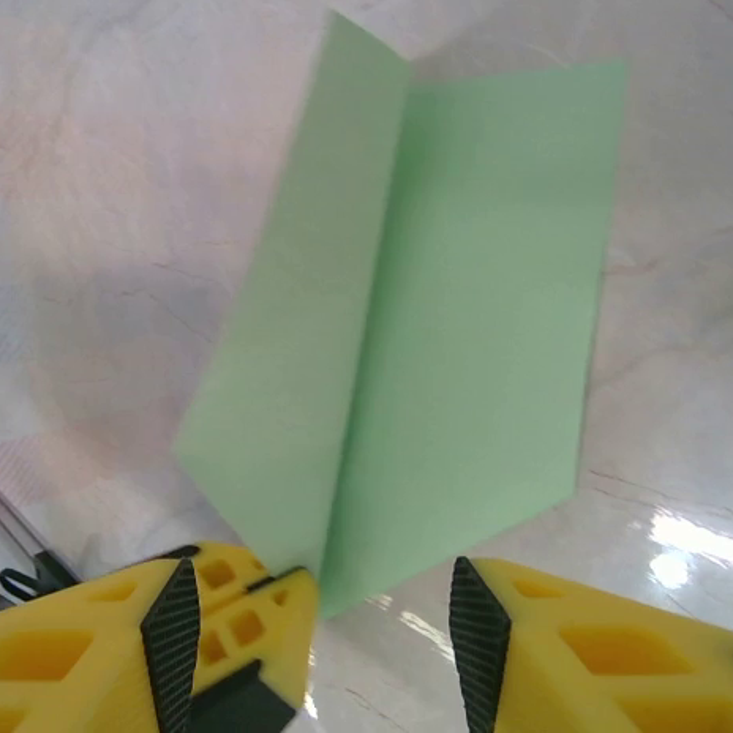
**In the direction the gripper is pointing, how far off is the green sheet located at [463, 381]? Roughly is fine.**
Still 0.08 m.

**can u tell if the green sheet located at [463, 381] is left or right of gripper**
The answer is right.

